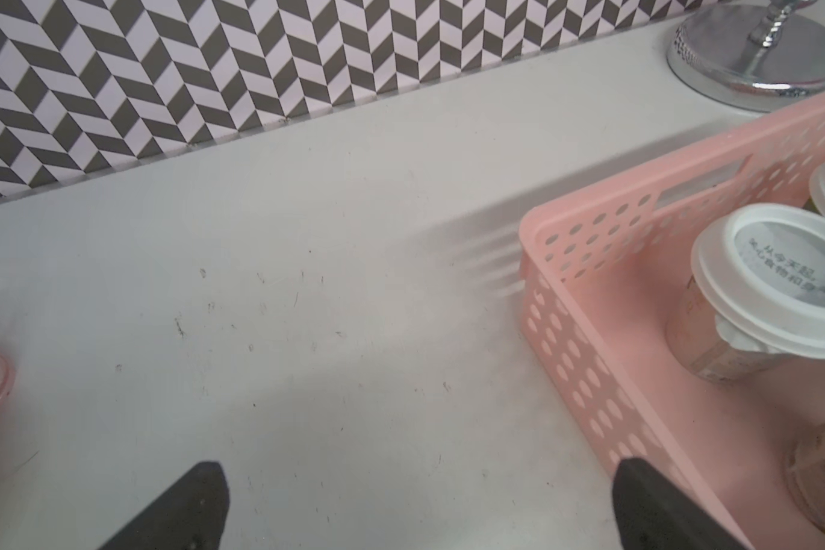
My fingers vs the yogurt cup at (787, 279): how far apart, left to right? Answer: Roughly 177 millimetres to the right for the yogurt cup at (787, 279).
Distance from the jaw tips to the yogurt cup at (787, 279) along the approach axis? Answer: The yogurt cup at (787, 279): 92 millimetres.
